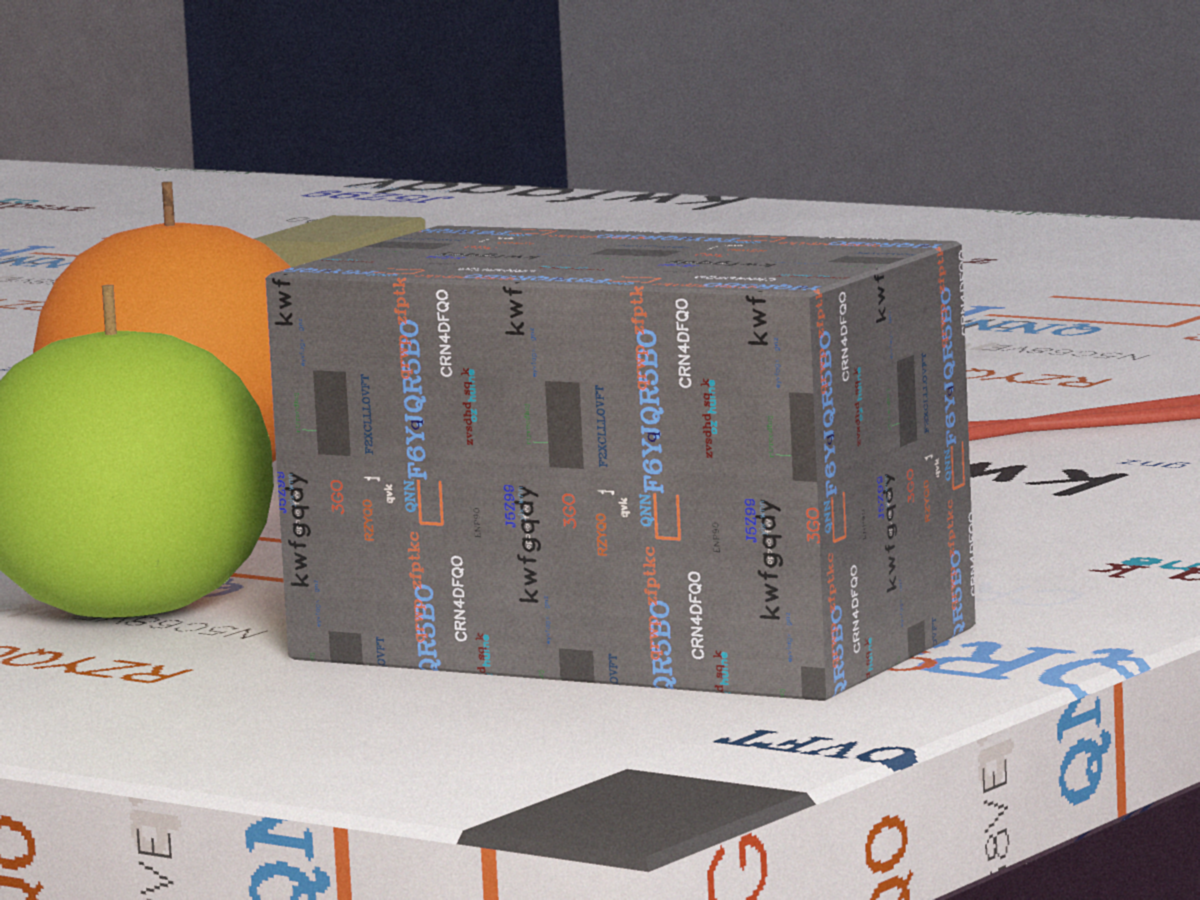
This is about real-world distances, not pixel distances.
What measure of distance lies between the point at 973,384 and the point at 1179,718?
1.005 feet

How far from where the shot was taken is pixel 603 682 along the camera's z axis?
1011 millimetres

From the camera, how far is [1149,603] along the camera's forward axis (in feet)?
3.474

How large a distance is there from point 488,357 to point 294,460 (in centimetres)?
5.1

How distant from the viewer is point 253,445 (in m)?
1.081

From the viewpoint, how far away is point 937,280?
1021 millimetres

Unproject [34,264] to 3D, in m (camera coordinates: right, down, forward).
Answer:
(-0.172, -0.057, 1.607)

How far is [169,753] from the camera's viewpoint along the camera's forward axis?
0.974 metres

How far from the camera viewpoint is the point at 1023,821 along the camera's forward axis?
3.205 feet

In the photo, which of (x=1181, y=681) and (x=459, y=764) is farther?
(x=1181, y=681)

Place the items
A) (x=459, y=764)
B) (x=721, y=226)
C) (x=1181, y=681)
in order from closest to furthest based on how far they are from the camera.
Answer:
(x=459, y=764), (x=1181, y=681), (x=721, y=226)

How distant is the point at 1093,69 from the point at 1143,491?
4374mm

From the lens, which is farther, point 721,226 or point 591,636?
point 721,226

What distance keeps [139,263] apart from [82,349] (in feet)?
0.414

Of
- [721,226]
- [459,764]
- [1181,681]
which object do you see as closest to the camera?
[459,764]

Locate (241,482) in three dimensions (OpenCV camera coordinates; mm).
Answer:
(-73, 7, 1076)

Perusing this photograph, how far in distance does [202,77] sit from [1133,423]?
2847mm

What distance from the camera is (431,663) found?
1029 mm

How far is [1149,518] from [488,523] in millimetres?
189

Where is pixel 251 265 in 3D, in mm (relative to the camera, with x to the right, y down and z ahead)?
(-80, -42, 1210)

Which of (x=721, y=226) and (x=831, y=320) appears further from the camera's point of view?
(x=721, y=226)

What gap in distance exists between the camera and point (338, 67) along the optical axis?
13.023 ft

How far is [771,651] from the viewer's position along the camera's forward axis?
3.253 ft
